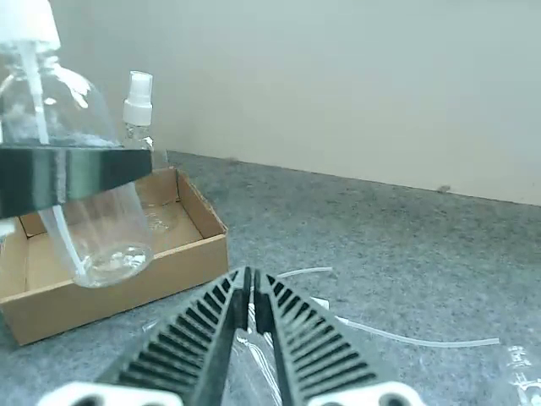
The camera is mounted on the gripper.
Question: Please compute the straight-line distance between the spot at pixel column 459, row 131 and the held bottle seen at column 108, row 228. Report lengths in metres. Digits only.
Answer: 0.37

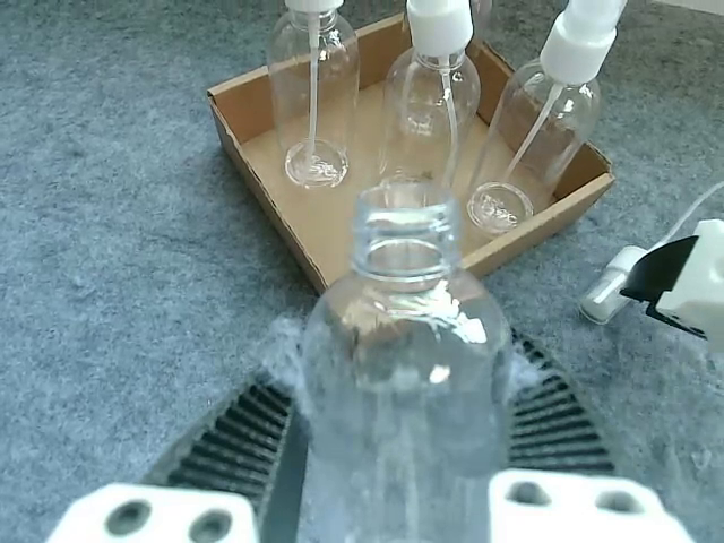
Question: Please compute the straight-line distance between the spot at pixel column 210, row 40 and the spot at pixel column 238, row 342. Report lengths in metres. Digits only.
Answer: 0.22

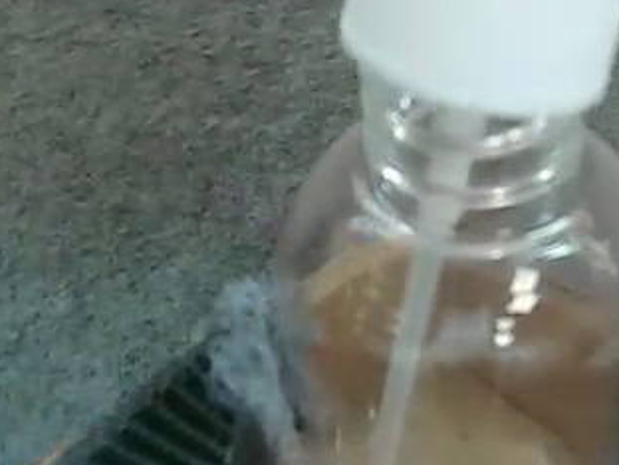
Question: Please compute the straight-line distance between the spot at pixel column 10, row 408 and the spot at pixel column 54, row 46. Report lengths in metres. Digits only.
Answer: 0.12

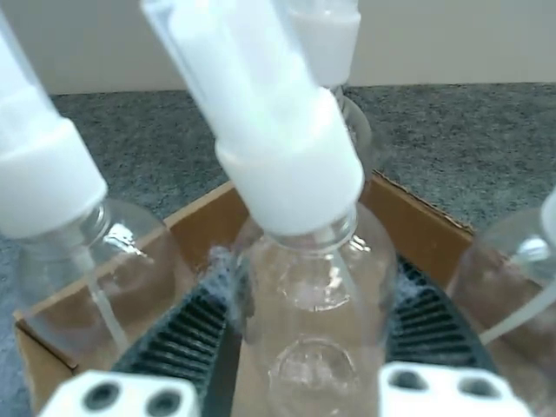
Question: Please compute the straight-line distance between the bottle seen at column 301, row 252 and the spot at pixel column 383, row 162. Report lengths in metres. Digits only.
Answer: 0.18

